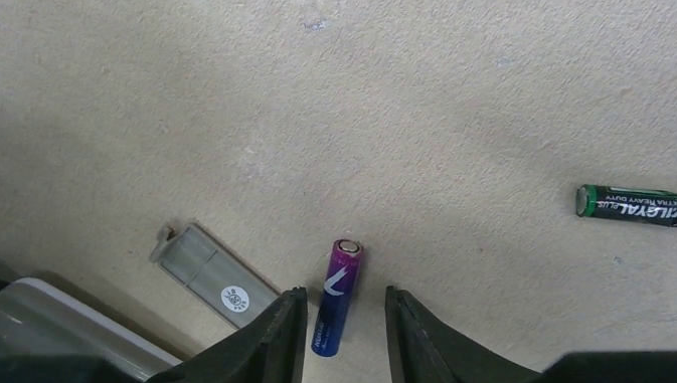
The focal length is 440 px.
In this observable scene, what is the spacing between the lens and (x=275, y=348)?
0.296 ft

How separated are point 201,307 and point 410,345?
3.95 inches

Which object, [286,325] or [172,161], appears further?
[172,161]

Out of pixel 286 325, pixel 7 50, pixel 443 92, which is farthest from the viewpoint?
pixel 7 50

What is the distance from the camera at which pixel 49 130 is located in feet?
0.52

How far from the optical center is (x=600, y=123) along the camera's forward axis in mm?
123

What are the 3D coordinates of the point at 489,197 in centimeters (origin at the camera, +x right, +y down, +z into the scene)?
(4.7, 0.2, 13.5)

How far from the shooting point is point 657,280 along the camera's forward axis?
13.2 cm

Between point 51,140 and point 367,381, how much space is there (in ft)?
0.48

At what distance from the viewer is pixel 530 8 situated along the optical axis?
0.12 metres

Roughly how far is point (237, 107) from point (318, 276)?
6.4 cm

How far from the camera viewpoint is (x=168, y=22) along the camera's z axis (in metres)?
0.14

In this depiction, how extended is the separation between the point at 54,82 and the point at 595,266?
0.19 m

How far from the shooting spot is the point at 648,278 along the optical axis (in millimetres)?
133

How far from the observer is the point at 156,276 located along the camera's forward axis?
0.17m

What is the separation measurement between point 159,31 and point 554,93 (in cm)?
12.1

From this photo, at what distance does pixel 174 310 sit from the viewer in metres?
0.17

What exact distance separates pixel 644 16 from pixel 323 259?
11.7 cm

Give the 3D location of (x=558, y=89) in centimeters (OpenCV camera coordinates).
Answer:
(6.3, -2.9, 12.3)

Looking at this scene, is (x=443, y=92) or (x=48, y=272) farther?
(x=48, y=272)

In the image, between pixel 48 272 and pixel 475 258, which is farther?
pixel 48 272

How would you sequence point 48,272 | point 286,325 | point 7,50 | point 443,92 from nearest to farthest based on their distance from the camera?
point 286,325, point 443,92, point 7,50, point 48,272

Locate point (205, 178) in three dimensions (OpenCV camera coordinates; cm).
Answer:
(-4.6, -0.4, 15.2)
